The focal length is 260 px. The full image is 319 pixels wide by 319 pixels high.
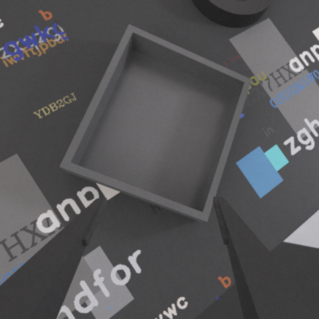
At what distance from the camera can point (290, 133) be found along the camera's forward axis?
0.313 metres

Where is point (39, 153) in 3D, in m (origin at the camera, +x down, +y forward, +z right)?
(-0.006, 0.273, -0.121)

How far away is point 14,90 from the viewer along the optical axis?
28.2cm

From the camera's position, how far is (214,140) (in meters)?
0.295

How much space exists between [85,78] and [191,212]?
185 millimetres

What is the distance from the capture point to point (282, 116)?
0.316 meters

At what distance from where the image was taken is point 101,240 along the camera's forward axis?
0.263m

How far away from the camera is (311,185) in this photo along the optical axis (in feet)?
0.993

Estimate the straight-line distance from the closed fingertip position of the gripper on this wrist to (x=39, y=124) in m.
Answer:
0.182

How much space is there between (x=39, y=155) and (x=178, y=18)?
0.231 metres

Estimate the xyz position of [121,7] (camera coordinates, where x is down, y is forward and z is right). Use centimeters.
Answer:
(-18.3, 31.7, -4.5)

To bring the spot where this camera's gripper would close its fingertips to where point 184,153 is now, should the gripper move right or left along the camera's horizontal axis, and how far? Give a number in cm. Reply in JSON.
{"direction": "right", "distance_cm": 2.7}

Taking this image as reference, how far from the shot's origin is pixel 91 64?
29.8 cm

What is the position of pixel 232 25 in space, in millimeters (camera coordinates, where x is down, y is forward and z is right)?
(-172, 327, 93)

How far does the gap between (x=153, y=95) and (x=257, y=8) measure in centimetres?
17.3

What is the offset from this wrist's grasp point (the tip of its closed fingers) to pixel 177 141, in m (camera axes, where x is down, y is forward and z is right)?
(-0.045, 0.130, 0.020)

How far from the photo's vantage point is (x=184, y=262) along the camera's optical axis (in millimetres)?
268

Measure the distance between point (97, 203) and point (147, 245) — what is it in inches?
5.17

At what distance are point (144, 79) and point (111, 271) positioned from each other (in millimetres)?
208

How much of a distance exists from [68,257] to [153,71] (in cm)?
24.2

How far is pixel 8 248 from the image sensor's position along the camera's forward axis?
0.830ft
